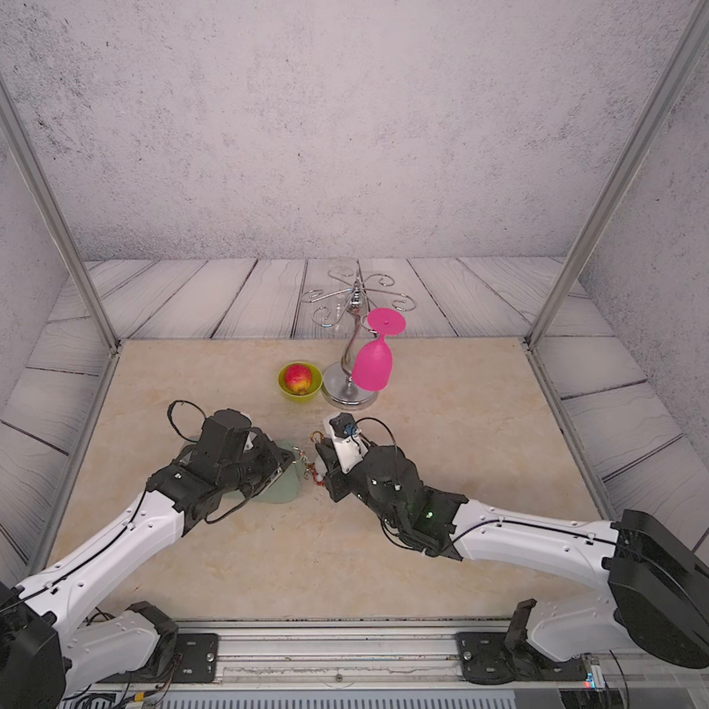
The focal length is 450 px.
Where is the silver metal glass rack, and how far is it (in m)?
(355, 290), 0.906 m
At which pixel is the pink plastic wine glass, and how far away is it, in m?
(373, 361), 0.911 m
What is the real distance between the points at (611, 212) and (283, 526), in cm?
95.8
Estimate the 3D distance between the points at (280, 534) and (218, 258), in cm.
64.6
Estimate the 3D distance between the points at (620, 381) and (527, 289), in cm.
32.5
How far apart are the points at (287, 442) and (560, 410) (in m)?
0.763
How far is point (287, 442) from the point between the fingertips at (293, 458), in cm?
2.9
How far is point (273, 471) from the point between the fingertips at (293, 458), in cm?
10.7
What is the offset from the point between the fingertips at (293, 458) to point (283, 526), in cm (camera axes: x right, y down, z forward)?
-2.0, 15.5, 9.3
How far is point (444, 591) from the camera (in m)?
0.820
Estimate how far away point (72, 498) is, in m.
0.945
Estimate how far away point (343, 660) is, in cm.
75.7
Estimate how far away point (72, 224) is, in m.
1.006
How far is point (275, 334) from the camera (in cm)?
126.4
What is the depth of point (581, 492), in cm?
94.7
